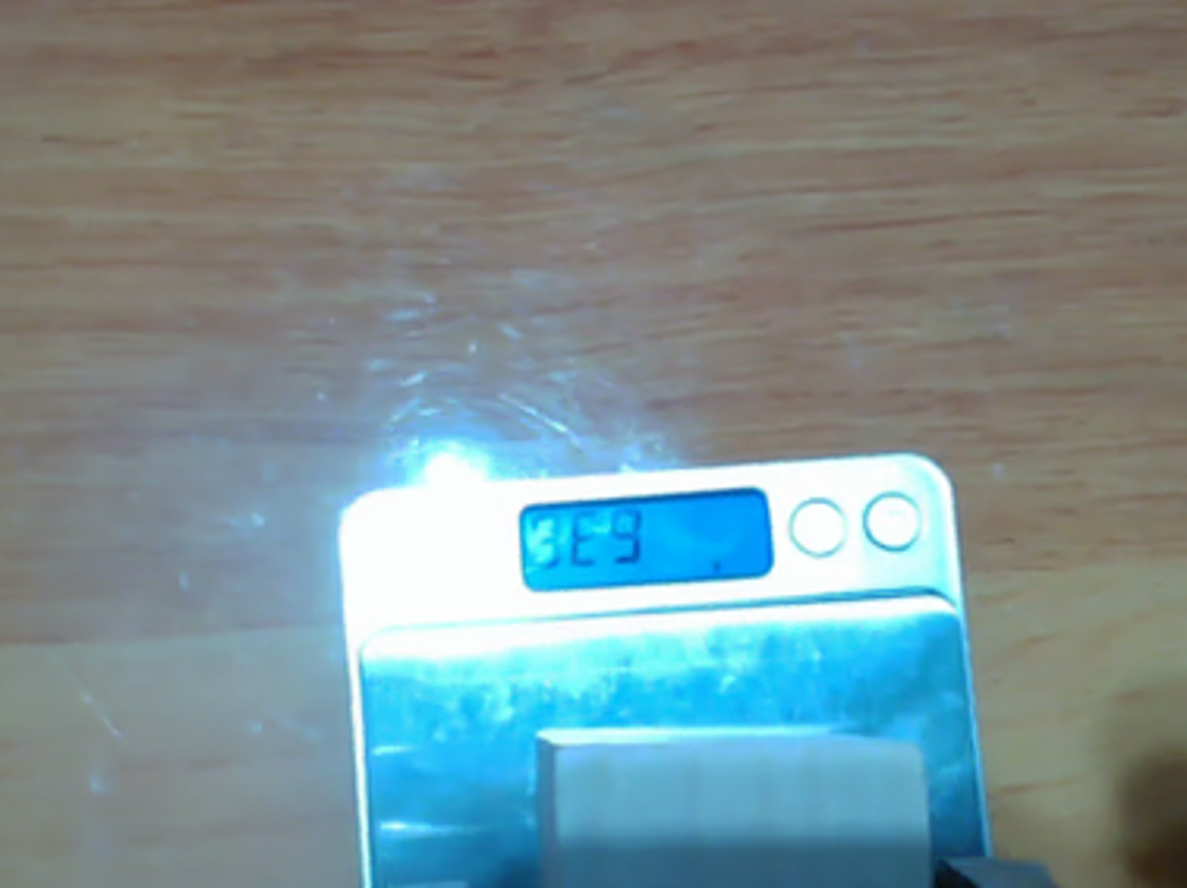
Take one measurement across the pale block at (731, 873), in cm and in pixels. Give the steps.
Real size ~ 4.8 cm
Opposite edges: (539, 873), (933, 873)
Size in pixels = 933 - 539 = 394 px
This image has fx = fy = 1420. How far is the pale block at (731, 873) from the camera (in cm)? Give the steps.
Depth = focal length * real size / size in pixels = 1420 * 4.8 / 394 = 17.3 cm
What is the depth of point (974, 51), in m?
0.264
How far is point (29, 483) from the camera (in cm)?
26.1
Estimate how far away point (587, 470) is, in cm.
25.8
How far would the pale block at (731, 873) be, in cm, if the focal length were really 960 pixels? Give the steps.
Depth = focal length * real size / size in pixels = 960 * 4.8 / 394 = 11.7 cm
